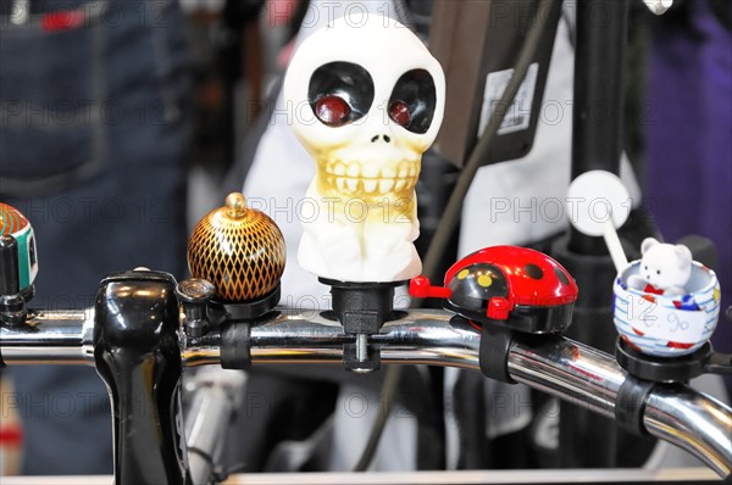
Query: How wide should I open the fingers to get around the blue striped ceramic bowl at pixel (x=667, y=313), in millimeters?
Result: Roughly 45mm
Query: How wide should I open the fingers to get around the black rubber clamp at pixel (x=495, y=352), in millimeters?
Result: Roughly 14mm
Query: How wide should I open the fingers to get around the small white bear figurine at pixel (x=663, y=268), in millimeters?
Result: Roughly 27mm
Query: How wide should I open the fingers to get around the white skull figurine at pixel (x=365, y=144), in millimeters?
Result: Roughly 58mm
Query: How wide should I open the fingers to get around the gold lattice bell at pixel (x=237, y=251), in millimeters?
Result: Roughly 45mm
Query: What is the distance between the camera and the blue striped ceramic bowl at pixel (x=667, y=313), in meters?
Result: Roughly 0.650m
